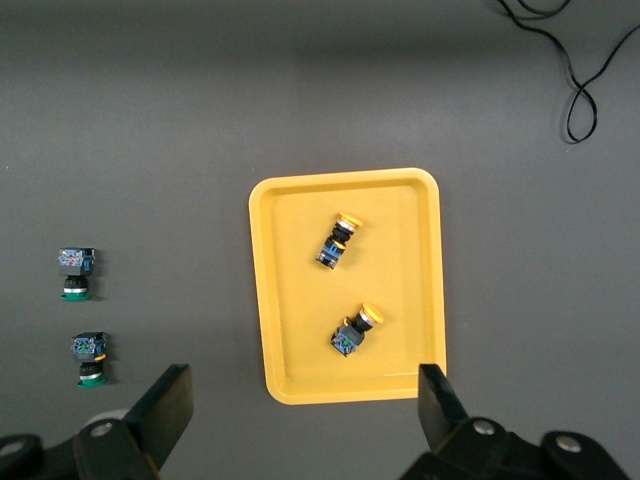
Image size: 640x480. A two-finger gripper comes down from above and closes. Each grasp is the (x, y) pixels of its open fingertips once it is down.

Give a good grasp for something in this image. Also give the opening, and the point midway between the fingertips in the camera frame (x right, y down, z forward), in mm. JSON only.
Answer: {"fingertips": [[340, 312], [368, 338]], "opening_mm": 58, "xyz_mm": [48, 125, 578]}

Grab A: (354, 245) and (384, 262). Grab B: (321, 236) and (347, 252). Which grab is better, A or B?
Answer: B

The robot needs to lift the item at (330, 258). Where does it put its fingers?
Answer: [[323, 230], [352, 248]]

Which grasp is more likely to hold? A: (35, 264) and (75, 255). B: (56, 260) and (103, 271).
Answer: B

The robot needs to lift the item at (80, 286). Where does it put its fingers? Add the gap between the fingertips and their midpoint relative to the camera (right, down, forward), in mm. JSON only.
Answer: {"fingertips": [[57, 278], [106, 265]], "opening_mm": 82, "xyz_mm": [-369, 47, 587]}

